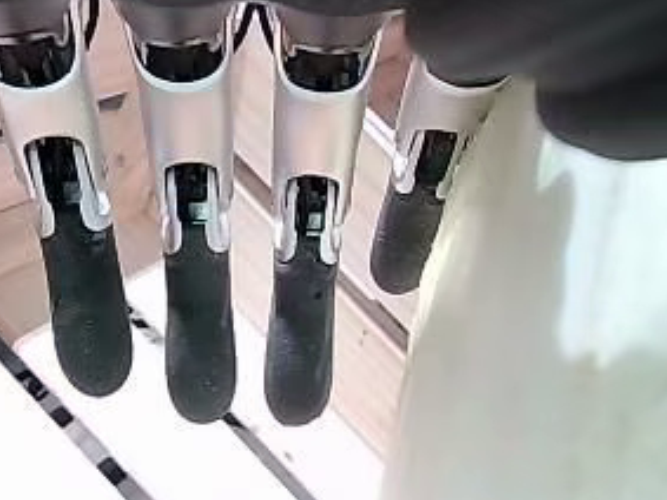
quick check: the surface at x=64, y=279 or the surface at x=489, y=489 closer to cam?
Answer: The surface at x=489, y=489, it seems.
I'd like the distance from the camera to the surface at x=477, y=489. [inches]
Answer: It's about 4.1 inches away.
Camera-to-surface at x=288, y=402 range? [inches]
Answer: The surface at x=288, y=402 sits about 6.1 inches away.
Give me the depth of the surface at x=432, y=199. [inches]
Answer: The surface at x=432, y=199 sits about 5.6 inches away.
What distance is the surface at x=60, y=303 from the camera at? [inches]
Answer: 5.3 inches or so.
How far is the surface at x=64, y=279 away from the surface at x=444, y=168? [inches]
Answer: Roughly 2.8 inches.
